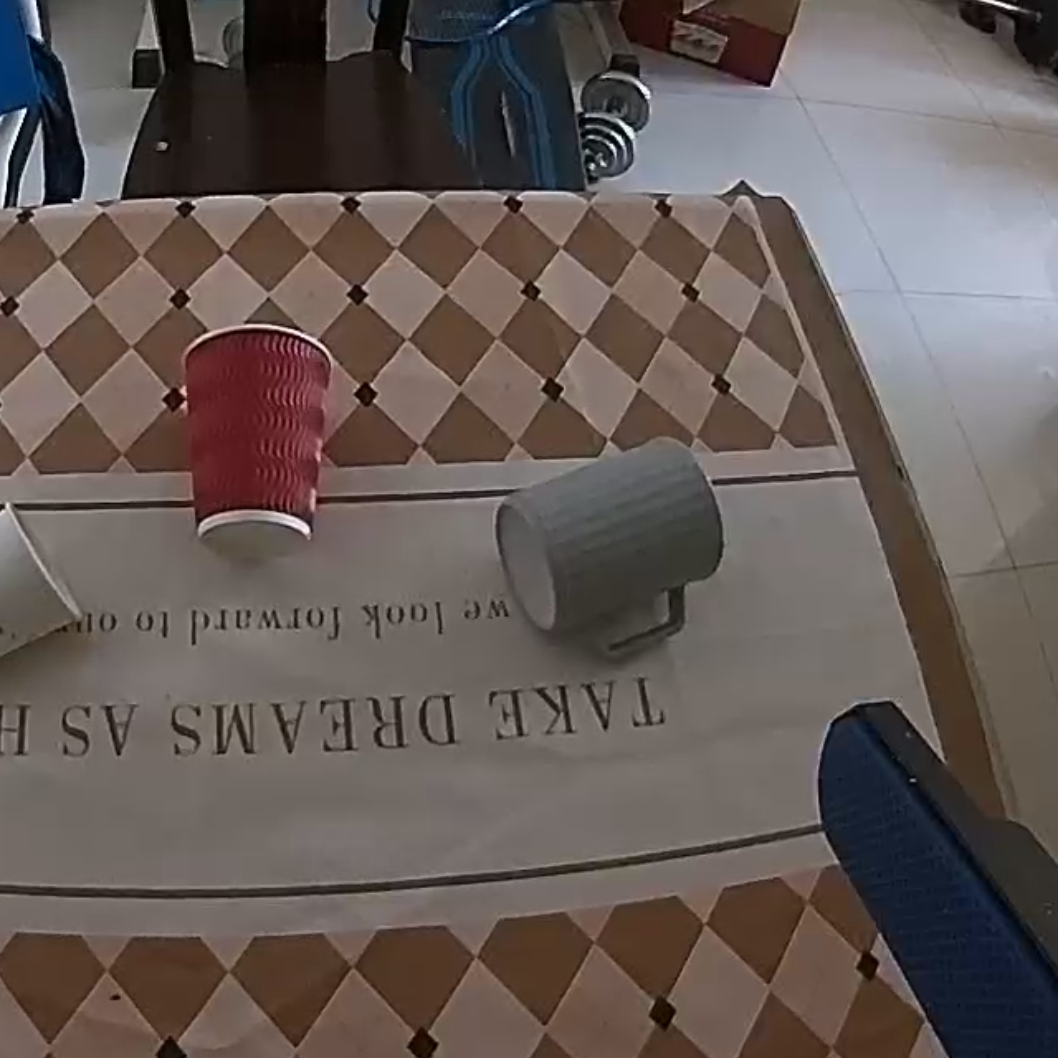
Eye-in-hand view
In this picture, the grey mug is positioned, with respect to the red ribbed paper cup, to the right.
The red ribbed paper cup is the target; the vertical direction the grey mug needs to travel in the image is up.
